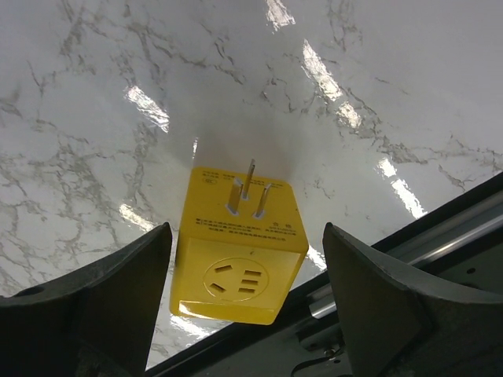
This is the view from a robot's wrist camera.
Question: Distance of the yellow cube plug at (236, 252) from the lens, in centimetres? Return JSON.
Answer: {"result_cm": 13.2}

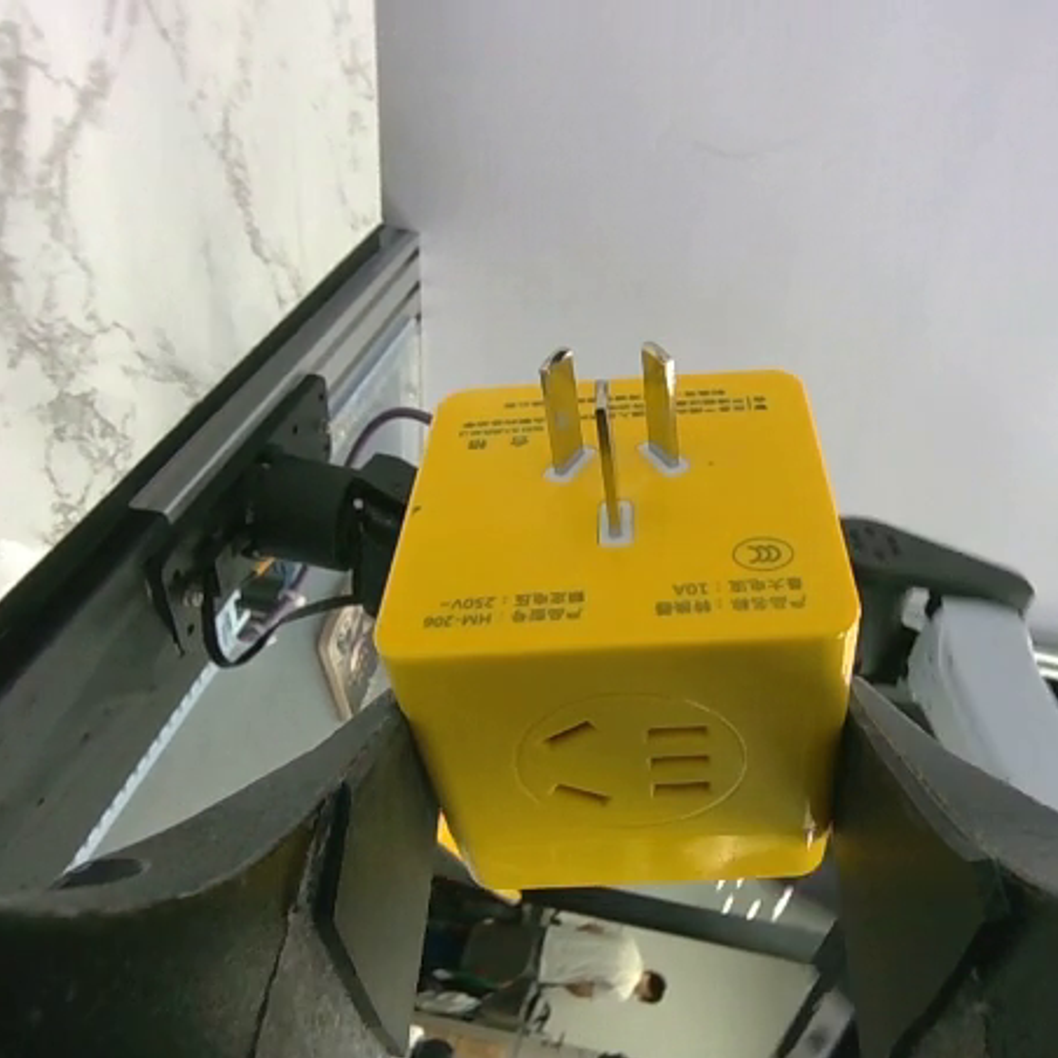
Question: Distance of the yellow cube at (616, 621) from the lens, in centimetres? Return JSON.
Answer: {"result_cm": 10.9}

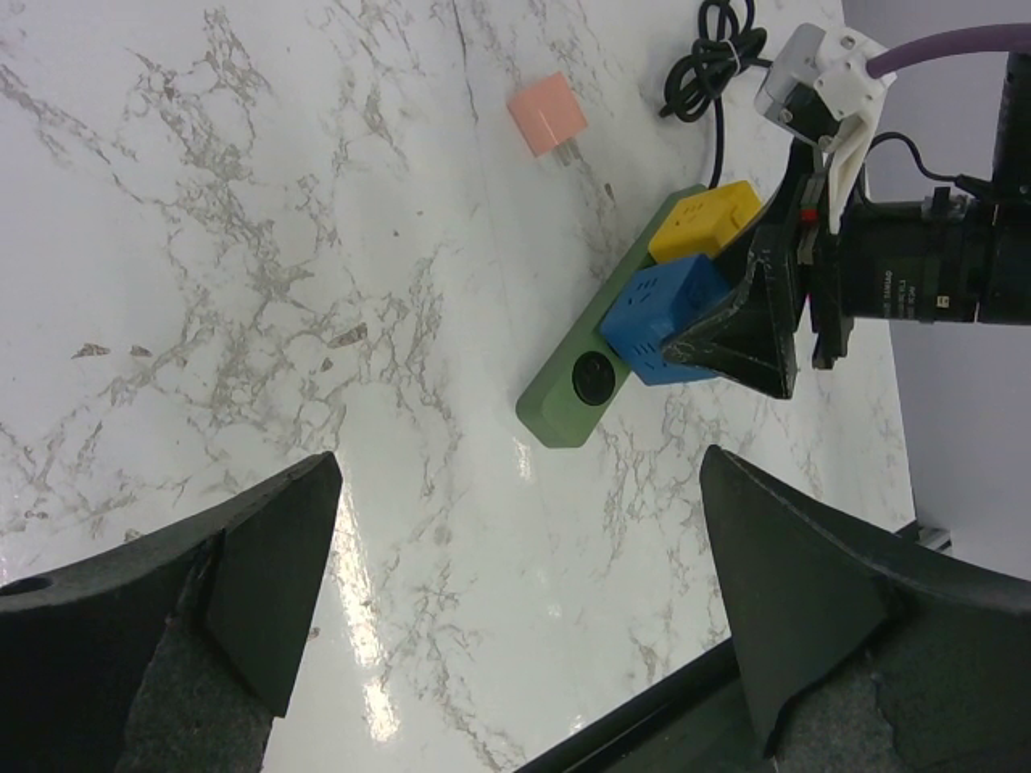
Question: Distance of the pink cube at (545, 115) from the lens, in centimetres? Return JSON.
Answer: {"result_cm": 42.3}

